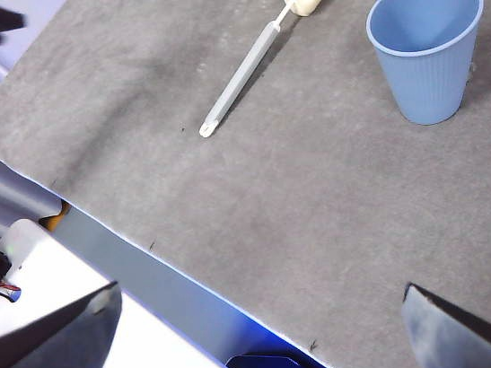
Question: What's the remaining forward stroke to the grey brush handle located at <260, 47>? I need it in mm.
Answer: 417

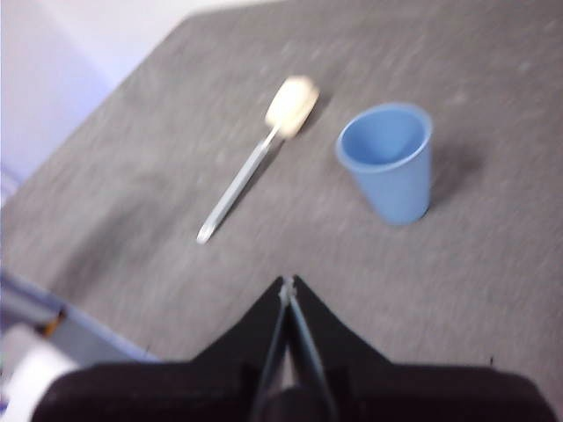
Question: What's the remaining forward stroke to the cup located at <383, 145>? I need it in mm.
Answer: 287

